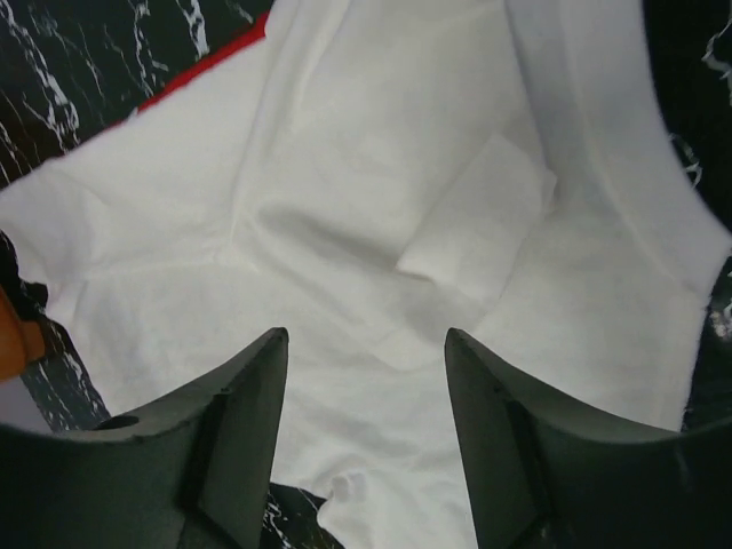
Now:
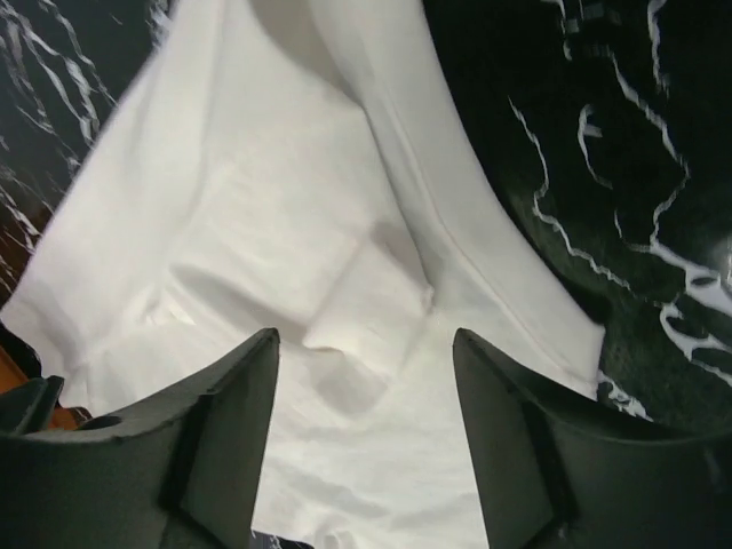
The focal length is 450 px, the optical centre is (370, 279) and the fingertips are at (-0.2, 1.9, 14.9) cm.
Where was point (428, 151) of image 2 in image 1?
out of view
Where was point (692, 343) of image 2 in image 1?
out of view
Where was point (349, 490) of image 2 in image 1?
[377, 427]
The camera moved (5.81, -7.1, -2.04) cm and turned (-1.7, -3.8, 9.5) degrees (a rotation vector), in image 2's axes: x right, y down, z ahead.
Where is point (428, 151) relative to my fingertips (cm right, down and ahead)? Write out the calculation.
In image 1: out of view, so can't triangulate
Depth by eye ≈ 17.9 cm
Right of the camera = (x − centre x) × depth ÷ focal length = (428 − 370) × 17.9 ÷ 450 = 2.3 cm
Down from the camera = (y − centre y) × depth ÷ focal length = (151 − 279) × 17.9 ÷ 450 = -5.1 cm
Offset = (right, down, depth) − fingertips = (2.3, -5.1, 17.9) − (-0.2, 1.9, 14.9) = (2.5, -7.0, 3.0) cm
Would the fingertips close on that exact spot? no
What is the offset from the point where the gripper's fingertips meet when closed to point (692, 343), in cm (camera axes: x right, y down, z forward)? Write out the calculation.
In image 1: out of view, so can't triangulate
Depth by eye ≈ 16.3 cm
Right of the camera ≈ 11.9 cm
Down from the camera ≈ 2.4 cm
Offset = (right, down, depth) − fingertips = (11.9, 2.4, 16.3) − (-0.2, 1.9, 14.9) = (12.1, 0.5, 1.4) cm
Would the fingertips close on that exact spot? no
